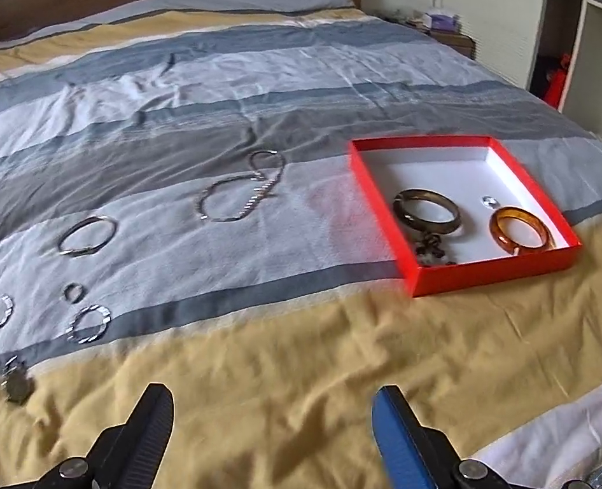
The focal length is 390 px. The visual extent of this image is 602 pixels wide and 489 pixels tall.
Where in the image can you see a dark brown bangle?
(427,215)

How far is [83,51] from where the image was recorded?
107.2cm

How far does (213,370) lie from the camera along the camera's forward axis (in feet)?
0.880

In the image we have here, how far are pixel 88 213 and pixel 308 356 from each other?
1.009ft

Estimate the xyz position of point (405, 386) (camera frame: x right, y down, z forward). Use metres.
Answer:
(0.077, 0.100, 0.263)

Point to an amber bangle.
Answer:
(522, 233)

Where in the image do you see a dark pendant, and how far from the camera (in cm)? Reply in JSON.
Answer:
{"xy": [14, 385], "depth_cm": 24.3}

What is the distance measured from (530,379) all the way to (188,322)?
0.927 ft

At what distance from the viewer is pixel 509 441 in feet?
0.741

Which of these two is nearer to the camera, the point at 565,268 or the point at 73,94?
the point at 565,268

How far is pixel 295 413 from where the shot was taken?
24.3cm

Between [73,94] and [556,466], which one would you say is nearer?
[556,466]

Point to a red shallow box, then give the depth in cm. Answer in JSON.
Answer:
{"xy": [494, 274], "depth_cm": 33.3}

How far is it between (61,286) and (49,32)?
1388 mm

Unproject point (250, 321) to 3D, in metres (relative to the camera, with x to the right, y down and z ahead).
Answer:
(-0.040, 0.061, 0.304)

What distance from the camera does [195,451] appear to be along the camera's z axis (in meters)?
0.213

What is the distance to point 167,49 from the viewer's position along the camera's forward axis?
97.5 cm

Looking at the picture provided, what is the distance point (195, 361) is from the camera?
0.273 meters

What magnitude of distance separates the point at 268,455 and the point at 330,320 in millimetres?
121

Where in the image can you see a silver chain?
[242, 191]

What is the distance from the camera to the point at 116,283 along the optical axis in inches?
13.00

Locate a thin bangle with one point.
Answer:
[88,237]

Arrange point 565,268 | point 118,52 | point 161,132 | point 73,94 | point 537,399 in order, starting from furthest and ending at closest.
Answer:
point 118,52
point 73,94
point 161,132
point 565,268
point 537,399
